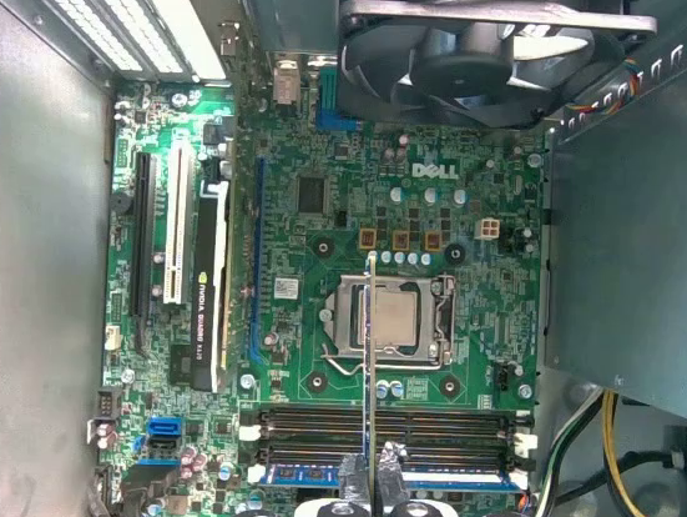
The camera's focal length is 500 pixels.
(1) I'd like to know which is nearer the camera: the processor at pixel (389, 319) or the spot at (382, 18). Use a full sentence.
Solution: Of the spot at (382, 18) and the processor at pixel (389, 319), the one nearer the lens is the spot at (382, 18).
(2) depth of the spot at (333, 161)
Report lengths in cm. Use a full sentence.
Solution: Measured from the camera, the spot at (333, 161) is 28.3 centimetres away.
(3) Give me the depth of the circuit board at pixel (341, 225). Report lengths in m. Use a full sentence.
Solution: The camera sees the circuit board at pixel (341, 225) at a depth of 0.278 metres.
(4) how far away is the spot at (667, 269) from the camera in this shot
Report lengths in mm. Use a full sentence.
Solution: The distance from the camera to the spot at (667, 269) is 191 millimetres.
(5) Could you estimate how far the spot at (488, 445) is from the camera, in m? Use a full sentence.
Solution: The spot at (488, 445) appears at a camera distance of 0.271 metres.
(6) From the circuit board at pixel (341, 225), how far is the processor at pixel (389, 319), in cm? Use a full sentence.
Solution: Measured in 3D, the distance from the circuit board at pixel (341, 225) to the processor at pixel (389, 319) is 5.8 centimetres.
